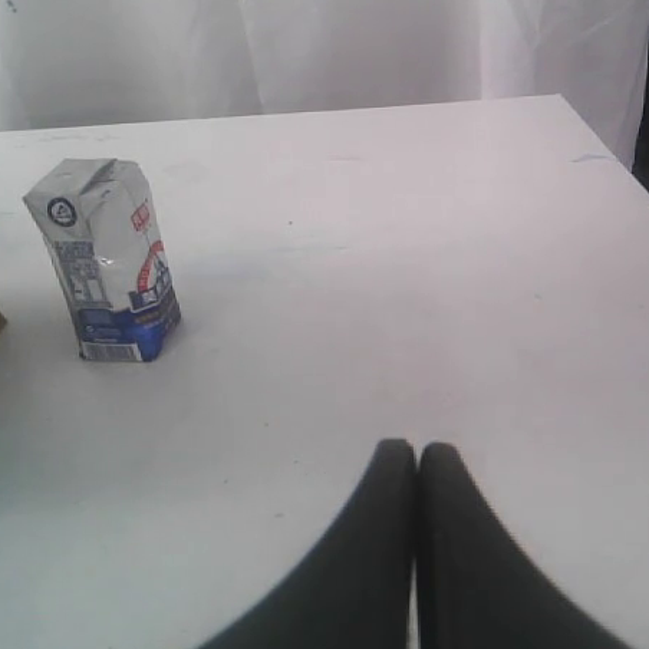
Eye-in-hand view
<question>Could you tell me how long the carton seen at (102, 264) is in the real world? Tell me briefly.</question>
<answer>At its longest, the carton seen at (102, 264) measures roughly 113 mm.</answer>
